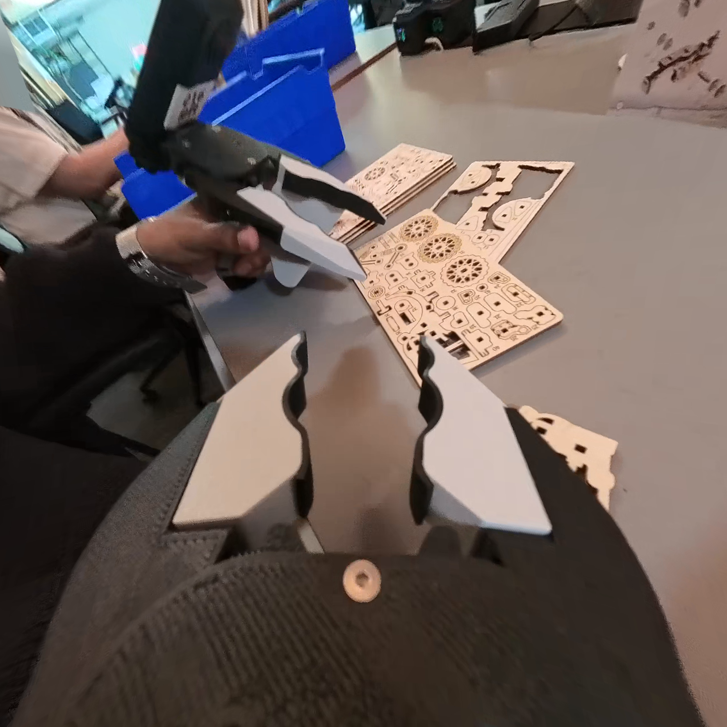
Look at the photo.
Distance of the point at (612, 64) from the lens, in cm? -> 32.3 centimetres
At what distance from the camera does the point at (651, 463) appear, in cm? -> 13.3 centimetres
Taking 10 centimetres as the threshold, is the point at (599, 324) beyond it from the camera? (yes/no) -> yes
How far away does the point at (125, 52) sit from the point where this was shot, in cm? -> 407.9 centimetres
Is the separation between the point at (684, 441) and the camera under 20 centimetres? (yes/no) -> yes
